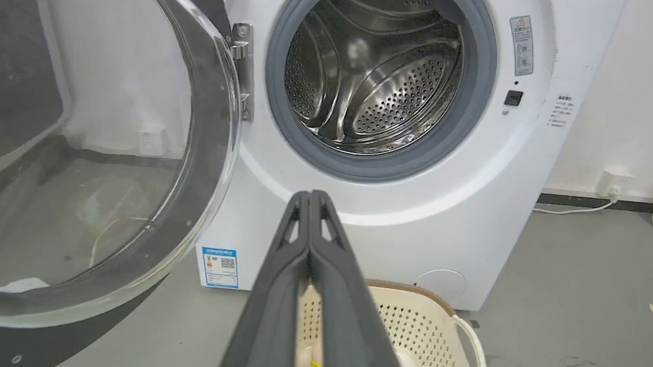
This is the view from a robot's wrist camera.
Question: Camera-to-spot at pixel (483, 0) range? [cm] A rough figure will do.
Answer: 42 centimeters

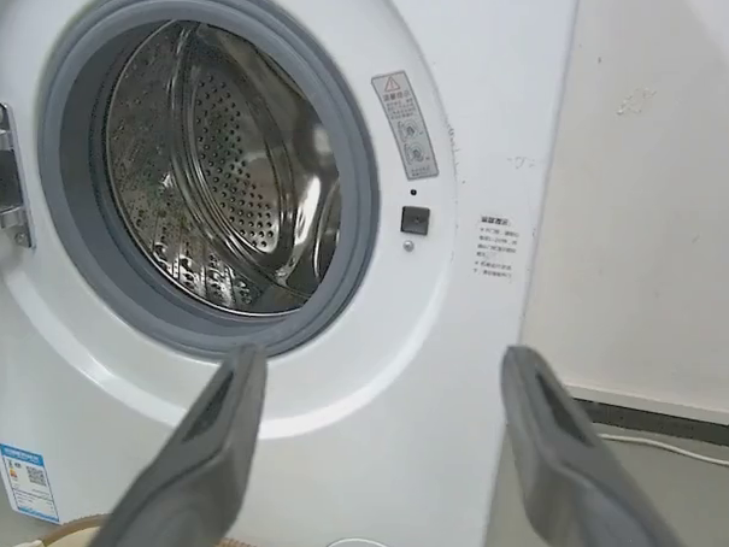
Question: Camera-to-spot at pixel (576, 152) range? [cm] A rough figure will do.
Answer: 92 centimeters

